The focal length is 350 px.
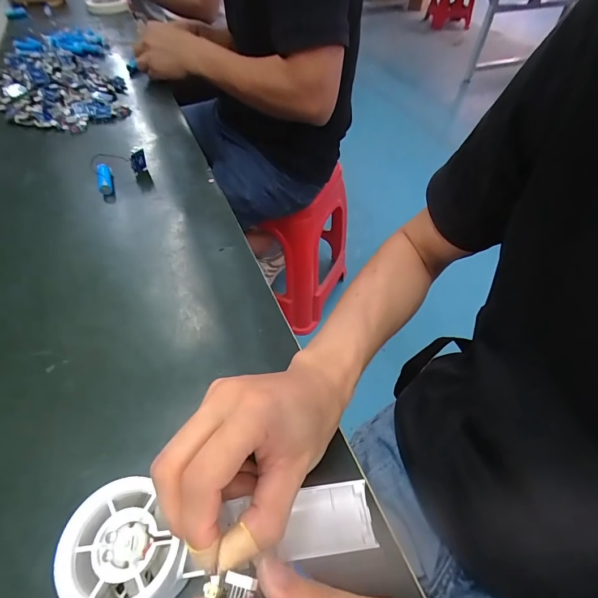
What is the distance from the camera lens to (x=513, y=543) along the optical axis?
0.291 metres

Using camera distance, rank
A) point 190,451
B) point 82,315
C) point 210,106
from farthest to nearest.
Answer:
1. point 210,106
2. point 82,315
3. point 190,451

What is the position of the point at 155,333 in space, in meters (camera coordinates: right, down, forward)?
(-0.124, 0.030, 0.307)

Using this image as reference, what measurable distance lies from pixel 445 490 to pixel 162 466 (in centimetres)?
29.3

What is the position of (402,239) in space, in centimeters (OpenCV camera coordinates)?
(11.1, -6.3, 37.7)

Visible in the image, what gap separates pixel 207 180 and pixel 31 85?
39.3 centimetres

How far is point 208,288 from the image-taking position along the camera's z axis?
0.344 m

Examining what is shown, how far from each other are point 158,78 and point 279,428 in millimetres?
741

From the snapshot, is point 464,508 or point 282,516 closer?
point 282,516

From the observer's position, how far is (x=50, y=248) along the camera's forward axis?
0.390 metres

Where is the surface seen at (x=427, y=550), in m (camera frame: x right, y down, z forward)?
(0.123, 0.241, 0.339)

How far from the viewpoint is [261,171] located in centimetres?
77.7

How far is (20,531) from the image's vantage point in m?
0.220

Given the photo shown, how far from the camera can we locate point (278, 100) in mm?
615

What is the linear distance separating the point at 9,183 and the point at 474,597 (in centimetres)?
68.2

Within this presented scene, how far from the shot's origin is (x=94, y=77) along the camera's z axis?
649mm

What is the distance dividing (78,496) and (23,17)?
1310mm

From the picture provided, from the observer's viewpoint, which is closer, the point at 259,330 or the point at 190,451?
the point at 190,451

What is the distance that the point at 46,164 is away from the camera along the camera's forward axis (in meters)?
0.482

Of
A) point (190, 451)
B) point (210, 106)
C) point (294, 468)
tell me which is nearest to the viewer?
point (190, 451)

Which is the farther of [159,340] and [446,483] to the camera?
[446,483]

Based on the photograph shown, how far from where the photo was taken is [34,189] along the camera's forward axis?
1.445 ft

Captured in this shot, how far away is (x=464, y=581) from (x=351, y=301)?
28.8 cm
